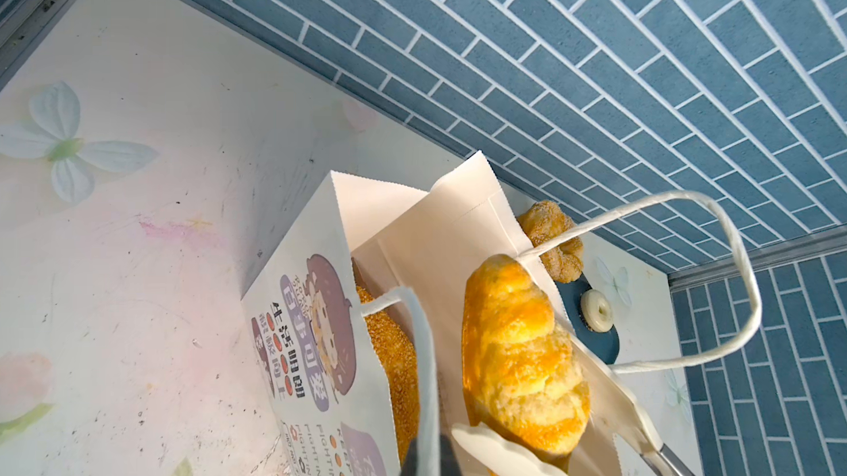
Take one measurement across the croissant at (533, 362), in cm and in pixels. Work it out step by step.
Actual span ≈ 4.8 cm
Opposite edges: (462, 364), (576, 361)
Span in pixels = √((576 − 462)² + (364 − 361)²) = 114 px
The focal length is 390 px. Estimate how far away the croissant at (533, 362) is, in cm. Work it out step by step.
Depth = focal length × actual span ÷ span in pixels = 390 × 4.8 ÷ 114 = 16.4 cm
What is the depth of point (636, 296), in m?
0.840
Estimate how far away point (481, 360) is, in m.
0.162
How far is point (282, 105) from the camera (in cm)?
51.4
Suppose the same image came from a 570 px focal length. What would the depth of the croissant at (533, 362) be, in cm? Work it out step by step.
Depth = focal length × actual span ÷ span in pixels = 570 × 4.8 ÷ 114 = 24.0 cm
